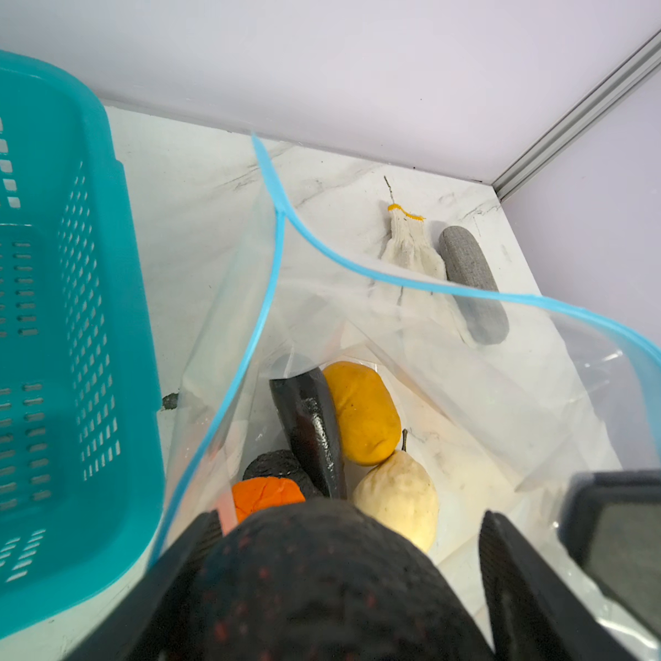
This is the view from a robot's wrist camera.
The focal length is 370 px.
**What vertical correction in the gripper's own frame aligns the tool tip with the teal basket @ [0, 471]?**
Down by 80 mm.

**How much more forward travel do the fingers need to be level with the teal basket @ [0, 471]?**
Approximately 98 mm.

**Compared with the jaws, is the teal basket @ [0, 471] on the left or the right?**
Left.

